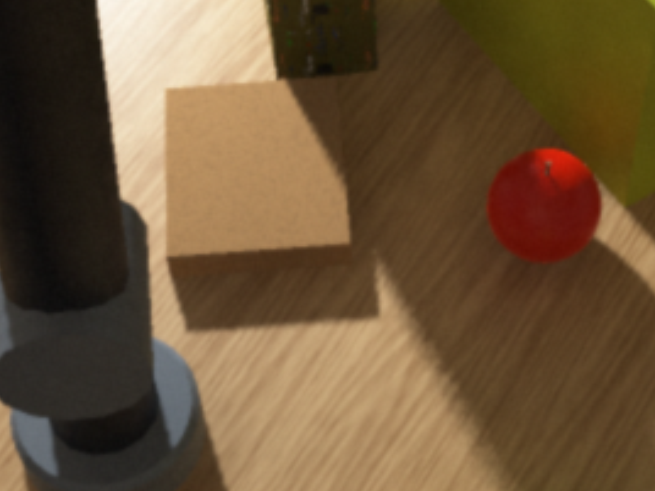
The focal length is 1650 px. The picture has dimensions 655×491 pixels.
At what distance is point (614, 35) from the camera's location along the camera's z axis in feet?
2.92

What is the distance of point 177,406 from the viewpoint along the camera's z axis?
2.868 feet

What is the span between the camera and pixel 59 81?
0.63 m

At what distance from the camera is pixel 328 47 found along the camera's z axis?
102.2cm

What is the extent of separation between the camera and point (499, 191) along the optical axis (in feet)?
3.04

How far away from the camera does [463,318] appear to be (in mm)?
938

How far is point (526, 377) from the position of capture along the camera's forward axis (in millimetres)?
914

